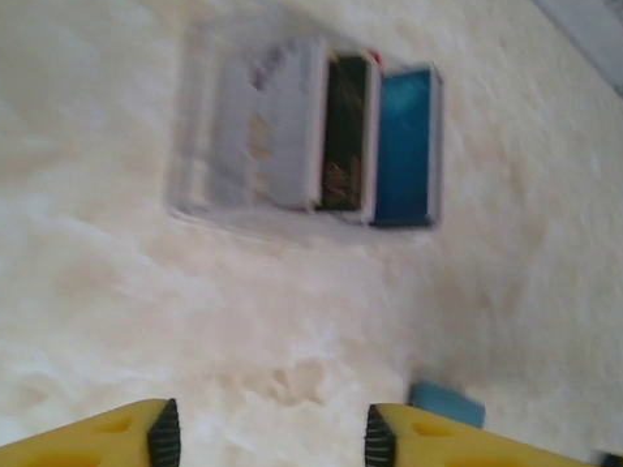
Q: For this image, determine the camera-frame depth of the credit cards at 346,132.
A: 0.264 meters.
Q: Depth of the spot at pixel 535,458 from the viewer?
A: 0.071 meters.
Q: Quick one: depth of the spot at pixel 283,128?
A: 0.255 meters.
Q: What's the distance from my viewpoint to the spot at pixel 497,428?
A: 0.443 meters.
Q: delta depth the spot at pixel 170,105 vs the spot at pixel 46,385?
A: 0.055 meters.
